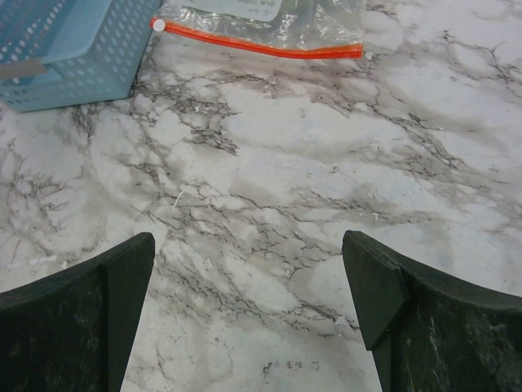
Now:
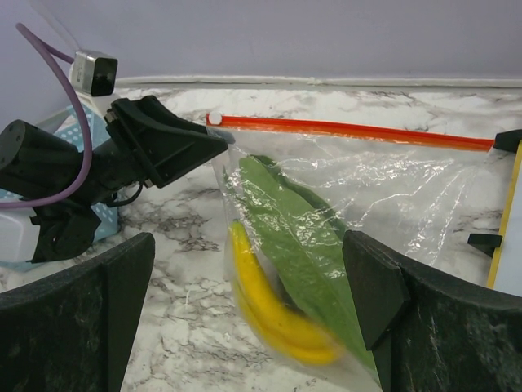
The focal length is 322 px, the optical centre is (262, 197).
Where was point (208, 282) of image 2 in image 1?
[209, 189]
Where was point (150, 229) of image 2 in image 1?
[164, 106]
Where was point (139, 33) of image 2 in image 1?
out of view
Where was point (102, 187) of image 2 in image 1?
moved
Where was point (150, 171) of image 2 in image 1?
moved
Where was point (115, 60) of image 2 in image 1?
moved
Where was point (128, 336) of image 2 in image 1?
on the gripper
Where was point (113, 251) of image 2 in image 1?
on the gripper
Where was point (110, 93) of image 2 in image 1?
moved
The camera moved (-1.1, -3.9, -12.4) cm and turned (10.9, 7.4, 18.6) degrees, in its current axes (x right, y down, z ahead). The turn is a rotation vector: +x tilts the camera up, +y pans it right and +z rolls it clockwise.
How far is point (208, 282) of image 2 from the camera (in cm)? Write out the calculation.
In image 1: (209, 189)
Lens distortion: small
Without the rotation = (209, 189) rotated by (-10.9, -7.4, -18.6) degrees = (175, 276)
Shift in x = 175 − 208 = -33 px
Pixels from centre = 175 − 262 = -87 px
Depth = (focal length × move right − pixels from centre × move ahead) ÷ shift = (322 × (-1.1) − (-87) × (-12.4)) ÷ (-33) = (-354.2 − 1078.8) ÷ (-33) = -1433 ÷ (-33) = 43.4 cm
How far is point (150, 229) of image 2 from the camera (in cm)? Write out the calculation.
In image 1: (164, 106)
Lens distortion: small
Without the rotation = (164, 106) rotated by (-10.9, -7.4, -18.6) degrees = (105, 209)
Shift in x = 105 − 150 = -45 px
Pixels from centre = 105 − 262 = -157 px
Depth = (focal length × move right − pixels from centre × move ahead) ÷ shift = (322 × (-1.1) − (-157) × (-12.4)) ÷ (-45) = (-354.2 − 1946.8) ÷ (-45) = -2301 ÷ (-45) = 51.1 cm
